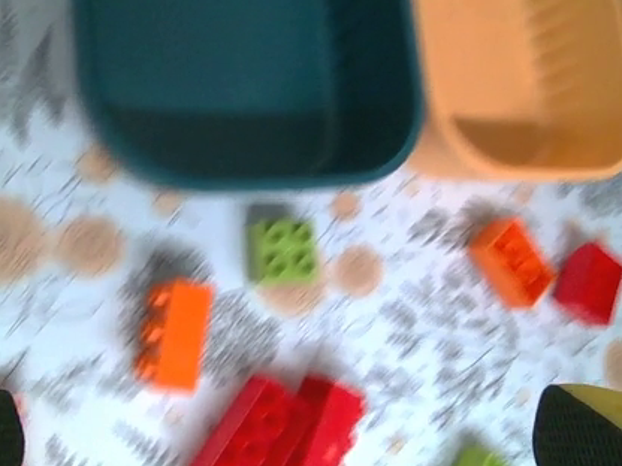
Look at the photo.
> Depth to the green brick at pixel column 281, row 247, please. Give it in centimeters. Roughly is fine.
About 29 centimeters from the camera.
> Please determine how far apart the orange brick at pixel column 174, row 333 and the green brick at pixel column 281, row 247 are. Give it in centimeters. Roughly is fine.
Estimated: 7 centimeters.
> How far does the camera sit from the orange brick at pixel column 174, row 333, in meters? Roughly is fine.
0.25 meters from the camera.
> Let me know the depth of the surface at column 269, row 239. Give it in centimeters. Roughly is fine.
I'd say 29 centimeters.
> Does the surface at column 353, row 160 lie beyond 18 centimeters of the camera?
Yes.
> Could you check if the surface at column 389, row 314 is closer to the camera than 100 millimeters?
No.
